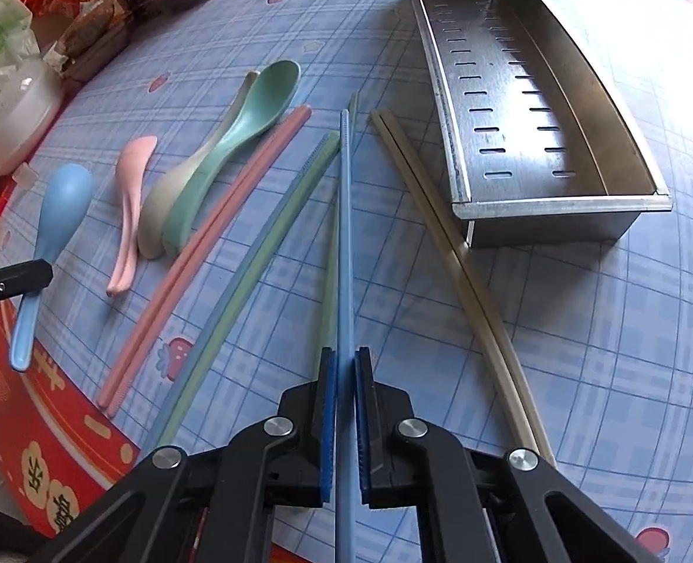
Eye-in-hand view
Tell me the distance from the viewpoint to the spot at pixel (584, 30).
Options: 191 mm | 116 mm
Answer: 191 mm
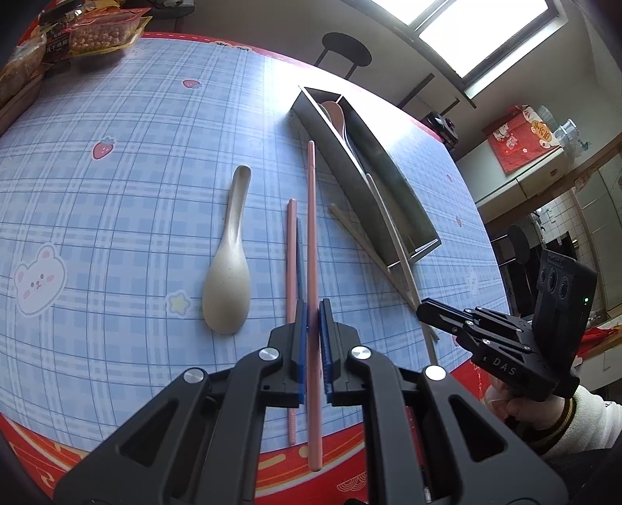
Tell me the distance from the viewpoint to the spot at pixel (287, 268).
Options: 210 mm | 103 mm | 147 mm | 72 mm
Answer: 210 mm
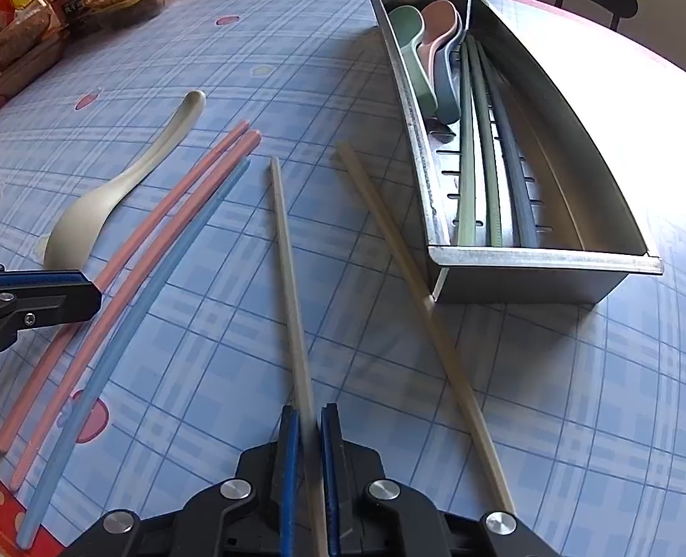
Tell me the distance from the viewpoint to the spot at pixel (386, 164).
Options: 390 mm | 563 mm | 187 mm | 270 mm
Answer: 187 mm
